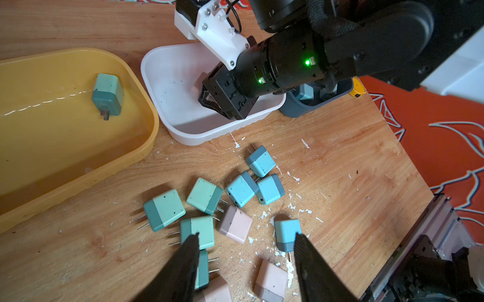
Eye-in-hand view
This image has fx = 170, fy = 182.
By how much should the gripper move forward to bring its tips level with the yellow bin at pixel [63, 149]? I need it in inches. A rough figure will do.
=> Around 6 inches to go.
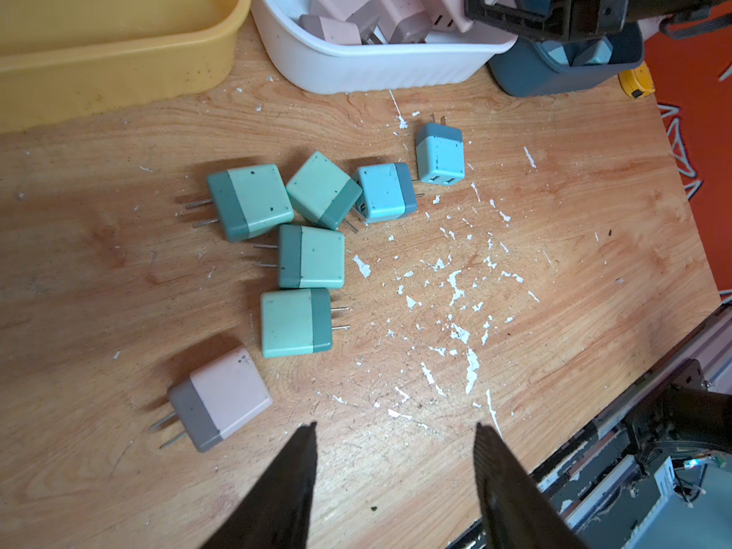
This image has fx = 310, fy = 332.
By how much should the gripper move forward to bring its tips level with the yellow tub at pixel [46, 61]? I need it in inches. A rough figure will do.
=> Around 4 inches to go.
